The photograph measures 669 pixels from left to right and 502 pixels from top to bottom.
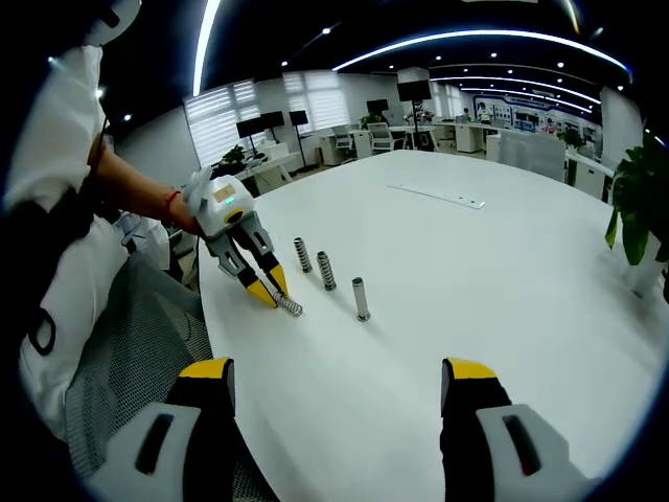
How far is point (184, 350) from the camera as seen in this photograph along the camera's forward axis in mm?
245

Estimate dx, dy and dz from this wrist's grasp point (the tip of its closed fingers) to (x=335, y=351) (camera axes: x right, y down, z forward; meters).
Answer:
(-0.008, 0.040, 0.102)

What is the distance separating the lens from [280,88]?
3.742 metres

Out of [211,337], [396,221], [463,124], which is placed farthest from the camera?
[463,124]

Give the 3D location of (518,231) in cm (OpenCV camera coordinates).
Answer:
(35.8, -5.4, 32.7)

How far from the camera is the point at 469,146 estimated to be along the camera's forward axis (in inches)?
159.68

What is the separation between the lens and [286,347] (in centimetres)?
24.2

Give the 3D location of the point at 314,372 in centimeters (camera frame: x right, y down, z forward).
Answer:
(-2.6, 12.0, 20.9)

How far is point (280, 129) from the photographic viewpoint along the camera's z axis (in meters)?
4.192

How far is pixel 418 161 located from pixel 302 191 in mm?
539

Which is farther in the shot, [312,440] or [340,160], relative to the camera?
[340,160]

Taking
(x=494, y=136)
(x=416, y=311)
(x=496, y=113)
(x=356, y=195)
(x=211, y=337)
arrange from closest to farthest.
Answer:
(x=416, y=311) < (x=211, y=337) < (x=356, y=195) < (x=494, y=136) < (x=496, y=113)

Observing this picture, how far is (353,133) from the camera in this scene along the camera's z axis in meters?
3.668

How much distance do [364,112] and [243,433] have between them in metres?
6.431

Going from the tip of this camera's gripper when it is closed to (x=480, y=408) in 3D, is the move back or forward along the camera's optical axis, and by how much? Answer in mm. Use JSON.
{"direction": "back", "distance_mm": 70}

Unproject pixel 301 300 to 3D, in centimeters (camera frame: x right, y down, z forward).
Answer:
(-5.3, 5.9, 30.6)

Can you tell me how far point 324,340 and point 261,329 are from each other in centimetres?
9.1

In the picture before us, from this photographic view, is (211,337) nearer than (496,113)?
Yes

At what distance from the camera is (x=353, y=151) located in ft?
13.651

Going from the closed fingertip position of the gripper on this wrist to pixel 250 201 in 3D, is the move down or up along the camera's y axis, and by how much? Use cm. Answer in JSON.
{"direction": "up", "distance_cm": 13.1}

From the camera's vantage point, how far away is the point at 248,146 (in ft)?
13.119

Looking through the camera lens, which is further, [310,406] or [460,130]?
[460,130]

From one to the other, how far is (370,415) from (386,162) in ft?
3.271

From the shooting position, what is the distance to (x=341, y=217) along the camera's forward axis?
0.513 metres

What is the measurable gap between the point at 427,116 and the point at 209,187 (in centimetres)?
476.8

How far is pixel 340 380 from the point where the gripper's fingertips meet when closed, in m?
0.094

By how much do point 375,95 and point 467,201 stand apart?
20.921 feet
